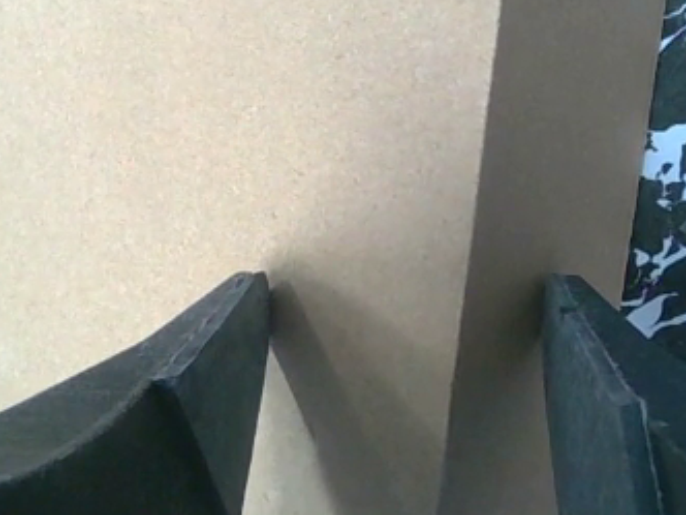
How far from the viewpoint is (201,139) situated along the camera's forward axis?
0.160 meters

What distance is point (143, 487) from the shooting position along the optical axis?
0.285ft

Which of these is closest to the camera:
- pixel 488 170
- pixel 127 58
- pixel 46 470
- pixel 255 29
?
pixel 46 470

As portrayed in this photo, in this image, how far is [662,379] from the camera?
3.67 inches

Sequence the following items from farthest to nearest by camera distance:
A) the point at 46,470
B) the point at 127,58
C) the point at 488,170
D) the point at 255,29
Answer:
the point at 127,58
the point at 255,29
the point at 488,170
the point at 46,470

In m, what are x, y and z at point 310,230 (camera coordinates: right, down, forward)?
(-0.005, -0.005, 0.146)

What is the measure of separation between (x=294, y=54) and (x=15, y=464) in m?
0.086

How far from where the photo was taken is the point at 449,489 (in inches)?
5.39

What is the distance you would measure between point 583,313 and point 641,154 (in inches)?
2.43

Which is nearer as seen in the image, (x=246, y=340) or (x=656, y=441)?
(x=656, y=441)

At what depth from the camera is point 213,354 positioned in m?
0.112

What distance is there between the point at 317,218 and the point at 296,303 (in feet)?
0.049

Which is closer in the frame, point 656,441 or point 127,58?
point 656,441

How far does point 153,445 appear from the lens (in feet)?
0.304

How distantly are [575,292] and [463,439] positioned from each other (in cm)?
2.9

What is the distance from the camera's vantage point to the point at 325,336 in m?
0.146

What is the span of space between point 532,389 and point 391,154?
0.048 m

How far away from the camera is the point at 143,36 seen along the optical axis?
0.166 m

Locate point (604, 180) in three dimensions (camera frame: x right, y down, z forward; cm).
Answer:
(4.7, -1.4, 15.6)

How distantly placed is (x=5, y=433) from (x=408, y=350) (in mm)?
64

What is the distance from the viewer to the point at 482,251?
13.0cm

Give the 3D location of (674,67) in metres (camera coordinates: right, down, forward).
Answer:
(0.063, -0.036, 0.162)

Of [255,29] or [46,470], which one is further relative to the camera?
[255,29]
